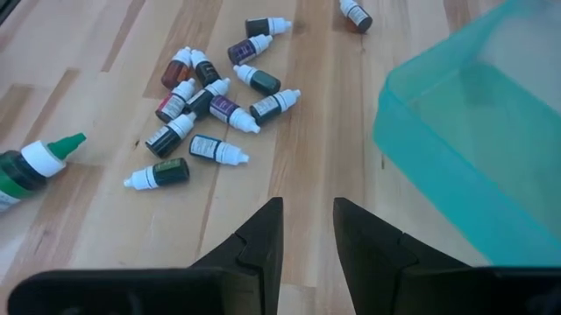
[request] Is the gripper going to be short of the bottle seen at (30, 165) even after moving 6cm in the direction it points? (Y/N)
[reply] Y.
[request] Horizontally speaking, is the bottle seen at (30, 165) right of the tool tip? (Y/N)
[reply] N.
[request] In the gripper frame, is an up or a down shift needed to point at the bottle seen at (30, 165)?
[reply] Down.
